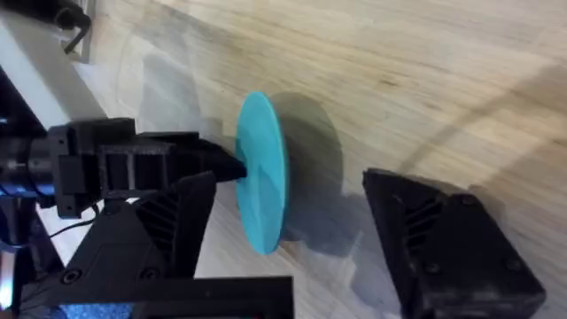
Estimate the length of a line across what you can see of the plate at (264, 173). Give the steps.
True span: about 11.0 cm
Edge pixels: (260, 92), (263, 254)
Span in pixels = sqrt((263 - 260)^2 + (254 - 92)^2) = 162 px
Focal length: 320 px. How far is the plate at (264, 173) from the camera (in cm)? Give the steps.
Depth = focal length * true span / span in pixels = 320 * 11.0 / 162 = 21.7 cm
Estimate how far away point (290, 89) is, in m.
0.25
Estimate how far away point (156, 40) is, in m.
0.37
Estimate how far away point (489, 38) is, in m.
0.17
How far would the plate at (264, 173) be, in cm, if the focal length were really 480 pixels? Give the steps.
Depth = focal length * true span / span in pixels = 480 * 11.0 / 162 = 32.6 cm
